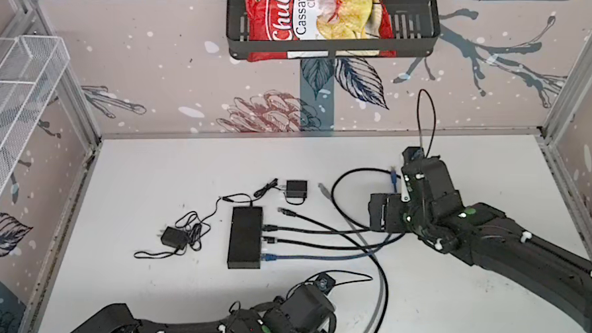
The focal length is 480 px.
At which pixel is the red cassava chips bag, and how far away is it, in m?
(283, 0), 0.907 m
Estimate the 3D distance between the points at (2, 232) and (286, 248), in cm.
55.6
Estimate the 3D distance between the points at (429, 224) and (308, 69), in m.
0.593
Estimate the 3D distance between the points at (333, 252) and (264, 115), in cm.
42.8
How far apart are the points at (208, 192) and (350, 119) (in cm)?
41.9
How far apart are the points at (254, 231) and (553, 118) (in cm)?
82.4
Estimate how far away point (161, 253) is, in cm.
101.2
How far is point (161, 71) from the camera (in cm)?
115.4
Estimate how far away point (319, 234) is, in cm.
105.9
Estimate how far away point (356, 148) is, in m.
1.278
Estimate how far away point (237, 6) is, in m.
0.940
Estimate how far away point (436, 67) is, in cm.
116.2
